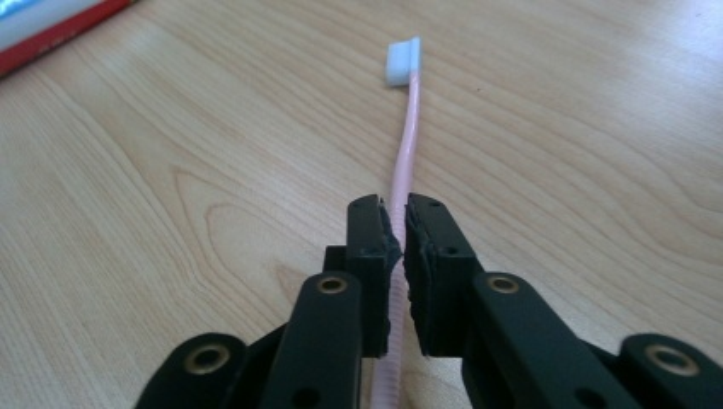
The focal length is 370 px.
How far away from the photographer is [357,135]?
0.559ft

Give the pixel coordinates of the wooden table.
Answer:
[169, 171]

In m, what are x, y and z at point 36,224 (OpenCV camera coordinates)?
(-0.141, 0.009, 0.160)

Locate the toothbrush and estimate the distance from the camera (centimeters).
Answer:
[408,135], 16.6 centimeters

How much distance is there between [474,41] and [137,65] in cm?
19.0

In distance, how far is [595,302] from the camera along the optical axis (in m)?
0.12

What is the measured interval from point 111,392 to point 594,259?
17.2 cm

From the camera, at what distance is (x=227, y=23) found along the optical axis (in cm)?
22.5

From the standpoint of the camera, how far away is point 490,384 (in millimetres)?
64

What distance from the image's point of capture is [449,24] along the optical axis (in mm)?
207

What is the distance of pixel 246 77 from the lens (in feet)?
0.65

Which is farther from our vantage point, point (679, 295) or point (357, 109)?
point (357, 109)

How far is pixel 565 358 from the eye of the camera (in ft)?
0.17

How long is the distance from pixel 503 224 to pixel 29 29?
0.884 ft

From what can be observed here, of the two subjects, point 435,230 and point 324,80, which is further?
point 324,80

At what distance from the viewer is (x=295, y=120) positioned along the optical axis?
0.18 metres

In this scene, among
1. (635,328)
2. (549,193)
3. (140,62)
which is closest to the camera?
(635,328)

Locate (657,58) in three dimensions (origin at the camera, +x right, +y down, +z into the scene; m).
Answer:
(0.146, -0.071, 0.181)

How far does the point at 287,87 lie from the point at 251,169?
5.2 centimetres
